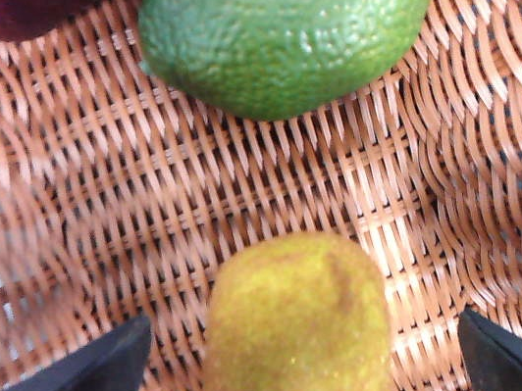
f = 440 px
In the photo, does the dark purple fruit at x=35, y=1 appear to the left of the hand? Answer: Yes
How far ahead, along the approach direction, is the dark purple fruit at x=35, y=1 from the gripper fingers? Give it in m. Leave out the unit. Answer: 0.033
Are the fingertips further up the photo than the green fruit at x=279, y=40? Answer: No
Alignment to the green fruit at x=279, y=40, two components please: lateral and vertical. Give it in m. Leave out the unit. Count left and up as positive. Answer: +0.008, +0.073
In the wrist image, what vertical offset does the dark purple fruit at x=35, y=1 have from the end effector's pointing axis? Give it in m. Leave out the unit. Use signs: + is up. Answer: +0.084
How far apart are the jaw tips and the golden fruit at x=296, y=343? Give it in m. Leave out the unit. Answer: 0.013
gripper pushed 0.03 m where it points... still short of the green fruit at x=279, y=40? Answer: No
